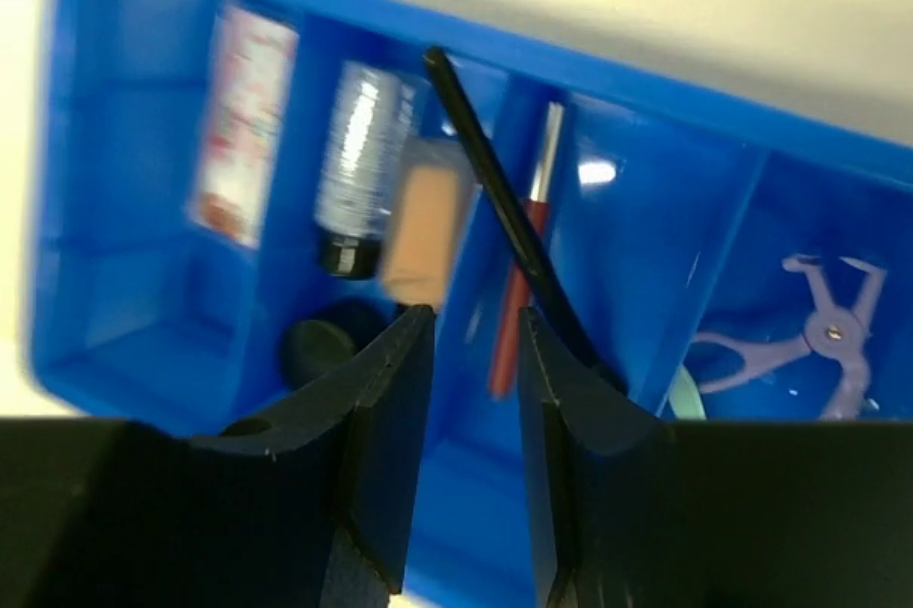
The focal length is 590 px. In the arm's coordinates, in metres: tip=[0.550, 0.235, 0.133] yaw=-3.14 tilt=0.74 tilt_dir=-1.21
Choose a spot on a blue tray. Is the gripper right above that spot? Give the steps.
Blue tray: pixel (691, 186)
Going straight down, the gripper lands at: (539, 262)
Gap right in the picture ≈ 0.051 m
Gap up in the picture ≈ 0.025 m
Picture right, in the arm's axes = (cos(yaw), sin(yaw)) = (cos(-3.14), sin(-3.14)) = (-1.000, -0.002)
Picture up, in the arm's axes = (-sin(yaw), cos(yaw)) = (0.002, -1.000)
Move = gap right × picture right + gap up × picture up = 0.051 × (-1.000, -0.002) + 0.025 × (0.002, -1.000) = (-0.051, -0.025) m
Target = tip + move = (0.550, 0.235) + (-0.051, -0.025) = (0.499, 0.210) m
Distance to move = √((-0.051)² + (-0.025)²) = 0.057 m
Lined up (within 0.02 m)? 0.057 ≥ 0.02, so no
